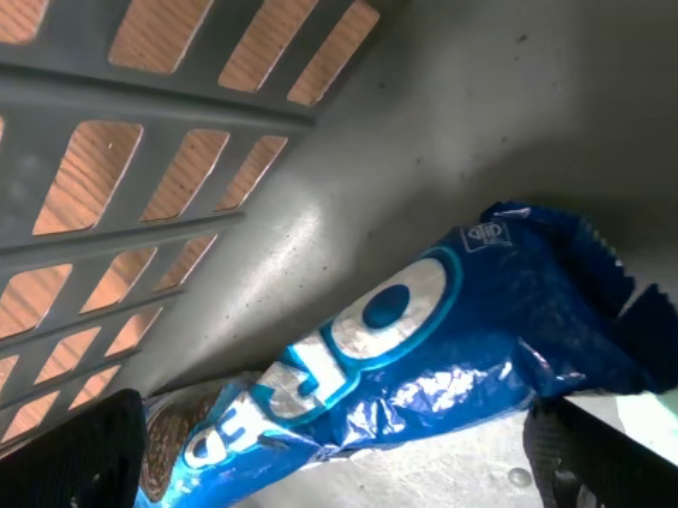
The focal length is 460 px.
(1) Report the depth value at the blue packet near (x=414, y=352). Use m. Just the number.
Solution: 0.092
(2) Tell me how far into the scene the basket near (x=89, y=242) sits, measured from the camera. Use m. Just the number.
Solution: 0.100
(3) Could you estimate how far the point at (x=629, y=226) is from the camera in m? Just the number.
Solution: 0.112
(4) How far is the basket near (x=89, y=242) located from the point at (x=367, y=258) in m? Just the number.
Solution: 0.076
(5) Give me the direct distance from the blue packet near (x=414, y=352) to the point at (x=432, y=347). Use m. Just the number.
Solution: 0.004
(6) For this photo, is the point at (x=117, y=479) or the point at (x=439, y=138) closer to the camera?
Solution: point at (x=117, y=479)
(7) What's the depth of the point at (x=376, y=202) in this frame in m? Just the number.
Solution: 0.136
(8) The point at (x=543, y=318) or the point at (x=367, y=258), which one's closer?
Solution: point at (x=543, y=318)
